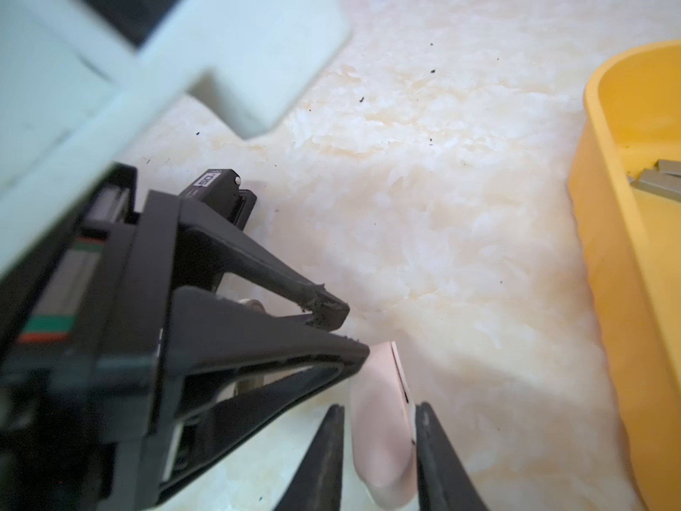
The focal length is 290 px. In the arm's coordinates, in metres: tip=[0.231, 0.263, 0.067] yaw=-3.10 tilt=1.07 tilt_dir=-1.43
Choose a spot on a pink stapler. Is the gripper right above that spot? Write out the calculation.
Pink stapler: pixel (382, 446)
Spot straight below the gripper: (381, 423)
Gap right in the picture ≈ 0.001 m
Gap up in the picture ≈ -0.007 m
Picture right, in the arm's axes = (cos(yaw), sin(yaw)) = (cos(-3.10), sin(-3.10)) = (-0.999, -0.042)
Picture up, in the arm's axes = (-sin(yaw), cos(yaw)) = (0.042, -0.999)
Move = gap right · picture right + gap up · picture up = 0.001 · (-0.999, -0.042) + (-0.007) · (0.042, -0.999) = (-0.001, 0.007) m
Target = tip + move = (0.231, 0.263) + (-0.001, 0.007) = (0.230, 0.270) m
Length of the move = √((-0.001)² + 0.007²) = 0.007 m
Lined up (within 0.02 m)? 0.007 < 0.02, so yes
